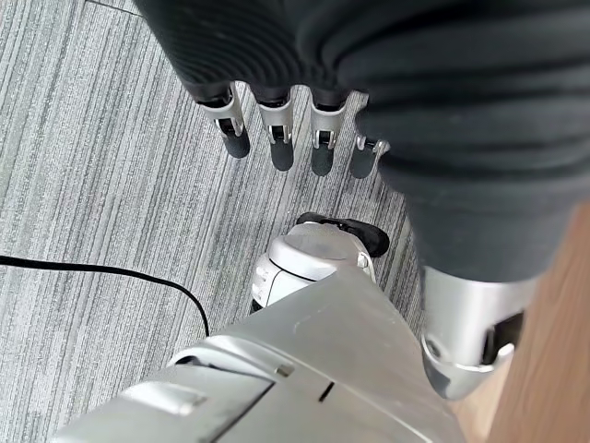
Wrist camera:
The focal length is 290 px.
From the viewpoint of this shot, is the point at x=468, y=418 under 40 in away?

Yep

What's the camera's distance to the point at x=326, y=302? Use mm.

169 mm

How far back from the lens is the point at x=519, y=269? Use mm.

62 mm

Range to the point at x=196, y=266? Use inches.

21.8 in

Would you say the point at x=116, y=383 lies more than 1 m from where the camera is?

Nope

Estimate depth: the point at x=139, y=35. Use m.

0.527 m

